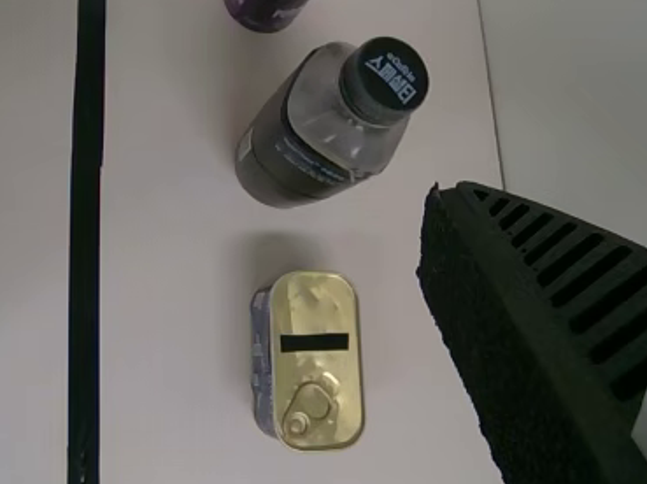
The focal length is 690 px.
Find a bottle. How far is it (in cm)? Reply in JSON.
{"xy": [330, 127], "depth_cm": 34.7}
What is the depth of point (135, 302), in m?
0.424
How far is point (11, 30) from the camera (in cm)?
44.8
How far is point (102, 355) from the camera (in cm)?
41.1
